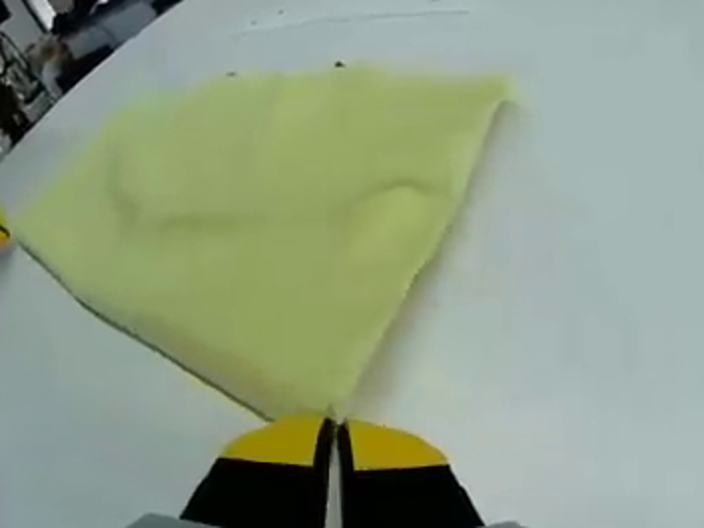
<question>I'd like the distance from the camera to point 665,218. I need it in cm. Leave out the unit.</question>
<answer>14.8</answer>
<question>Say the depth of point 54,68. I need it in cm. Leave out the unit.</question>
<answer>227.5</answer>
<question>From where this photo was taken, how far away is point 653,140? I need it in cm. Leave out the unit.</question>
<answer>17.2</answer>
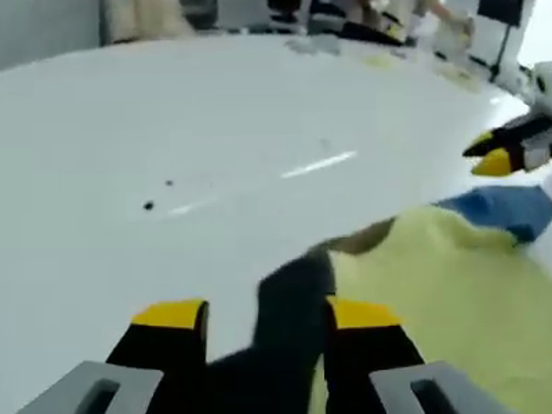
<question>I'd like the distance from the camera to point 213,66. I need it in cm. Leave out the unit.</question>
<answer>52.8</answer>
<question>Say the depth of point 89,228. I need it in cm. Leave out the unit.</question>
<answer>21.1</answer>
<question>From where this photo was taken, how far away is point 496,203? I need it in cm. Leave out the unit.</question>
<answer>31.5</answer>
